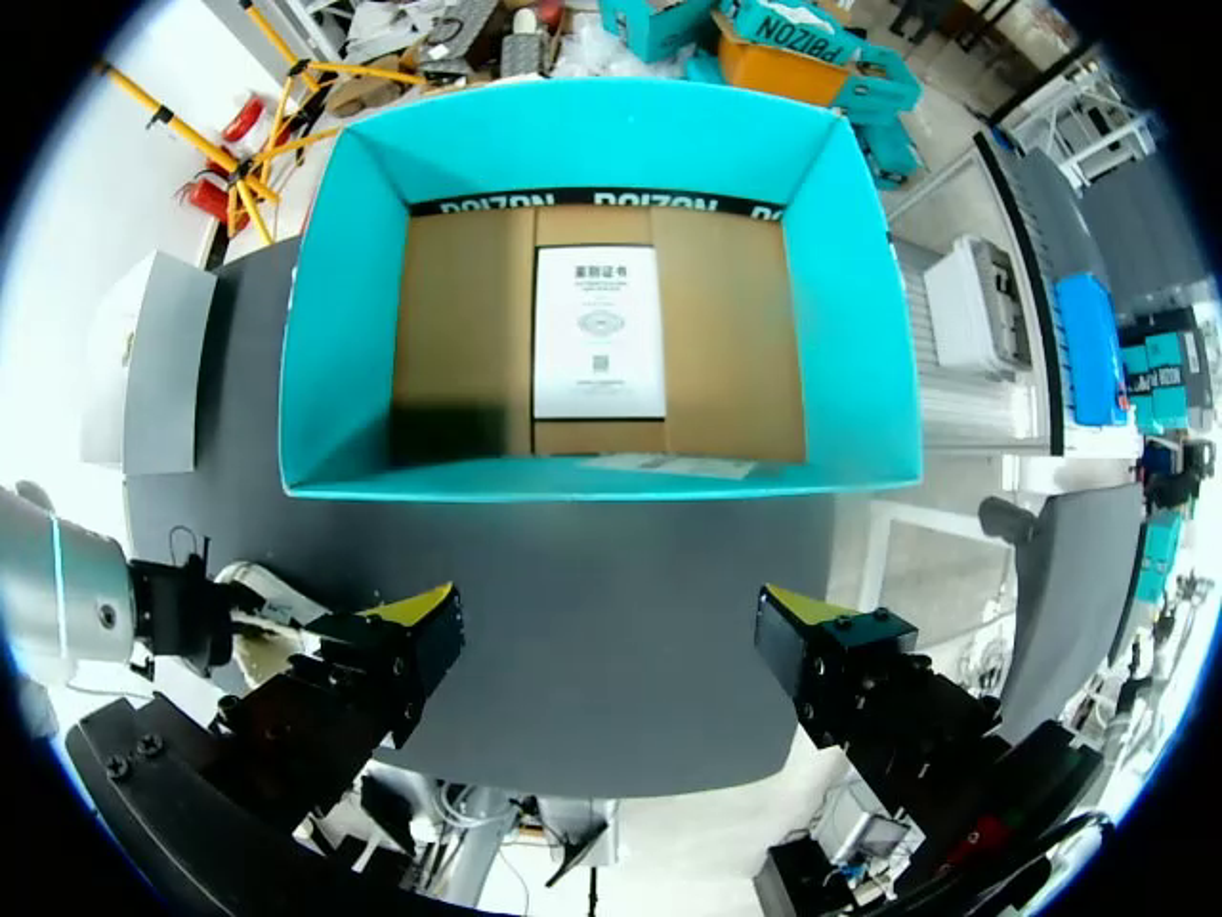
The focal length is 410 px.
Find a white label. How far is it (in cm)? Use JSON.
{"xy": [600, 371], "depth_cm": 34.7}
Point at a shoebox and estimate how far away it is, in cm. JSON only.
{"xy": [642, 304], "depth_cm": 34.6}
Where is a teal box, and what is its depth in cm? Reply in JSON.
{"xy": [701, 142], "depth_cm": 25.0}
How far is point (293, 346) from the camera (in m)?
0.19
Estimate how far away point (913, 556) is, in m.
1.02
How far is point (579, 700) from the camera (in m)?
0.35
